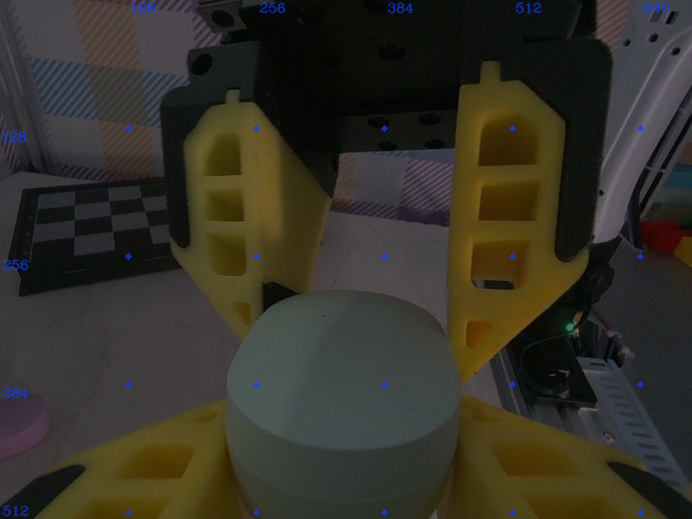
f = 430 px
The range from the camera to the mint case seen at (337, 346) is 75 mm.
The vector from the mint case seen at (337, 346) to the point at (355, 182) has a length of 681 mm.
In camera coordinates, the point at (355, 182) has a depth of 738 mm.
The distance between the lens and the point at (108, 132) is 719 mm.
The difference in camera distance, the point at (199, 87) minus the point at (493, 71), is 21 mm.
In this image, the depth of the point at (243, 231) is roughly 98 mm.
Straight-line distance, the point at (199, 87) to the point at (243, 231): 36 mm.
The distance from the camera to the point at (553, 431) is 70 mm.
